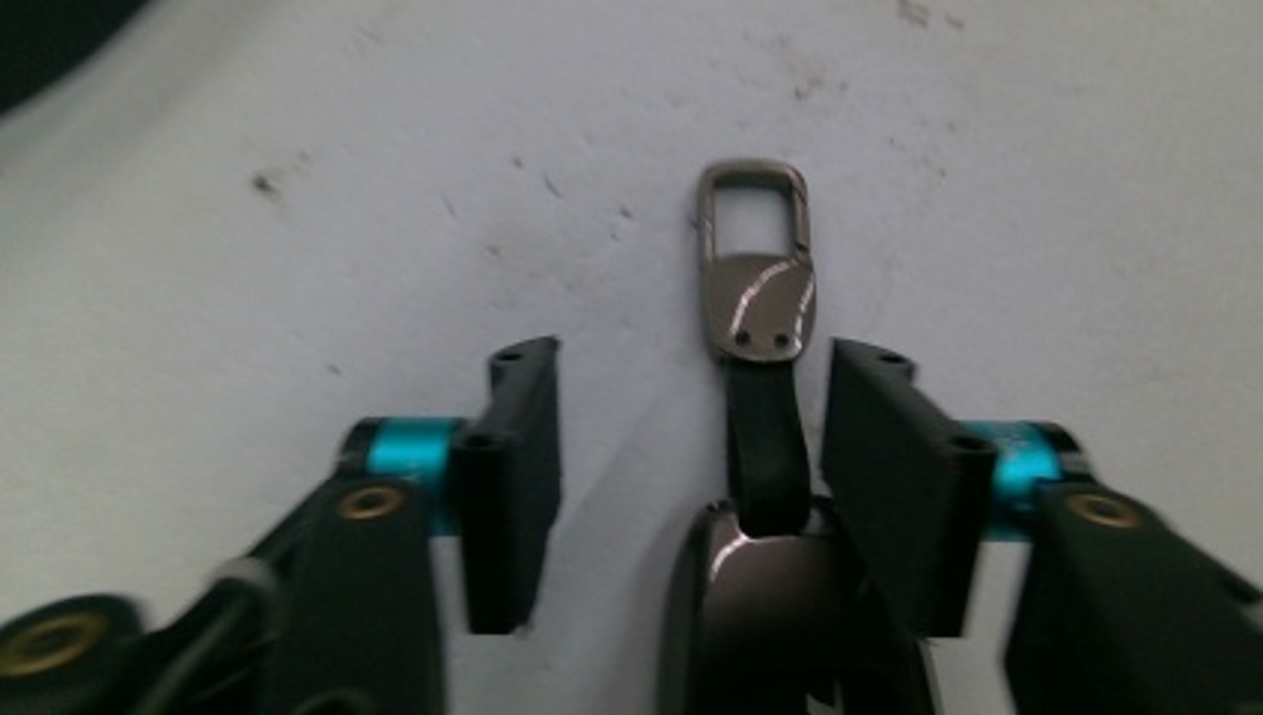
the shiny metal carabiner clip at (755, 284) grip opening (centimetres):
2.0
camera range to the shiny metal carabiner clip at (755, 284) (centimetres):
11.9
